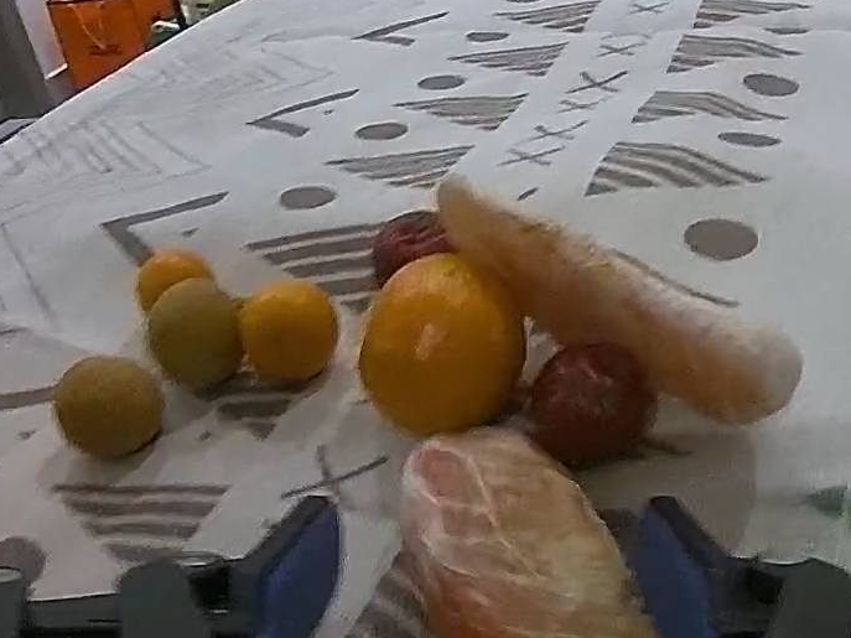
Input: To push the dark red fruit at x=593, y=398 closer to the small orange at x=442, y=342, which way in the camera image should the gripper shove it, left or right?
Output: left
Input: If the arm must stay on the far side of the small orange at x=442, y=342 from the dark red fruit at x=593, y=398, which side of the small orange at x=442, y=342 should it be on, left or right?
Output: left
